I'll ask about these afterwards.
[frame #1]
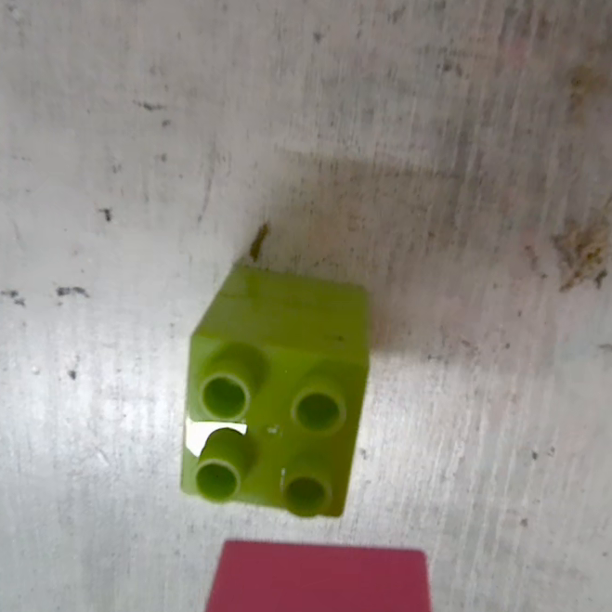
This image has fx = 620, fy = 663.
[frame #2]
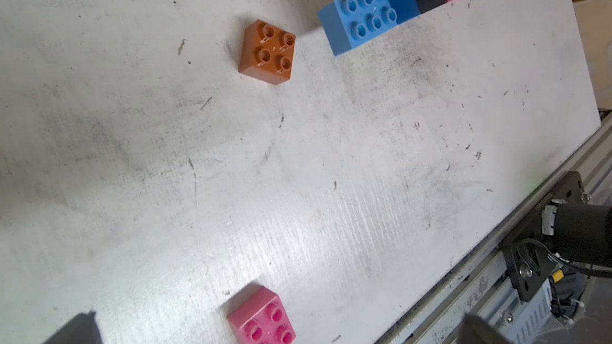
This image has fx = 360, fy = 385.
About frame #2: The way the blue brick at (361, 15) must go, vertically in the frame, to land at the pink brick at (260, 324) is down.
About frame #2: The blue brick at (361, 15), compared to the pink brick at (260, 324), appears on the right side in the image.
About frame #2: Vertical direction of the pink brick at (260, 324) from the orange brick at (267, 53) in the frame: down
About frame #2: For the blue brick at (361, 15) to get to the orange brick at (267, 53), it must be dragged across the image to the left.
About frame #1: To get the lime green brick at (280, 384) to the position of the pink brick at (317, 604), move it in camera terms 7 millimetres to the right, 29 millimetres down and 20 millimetres back.
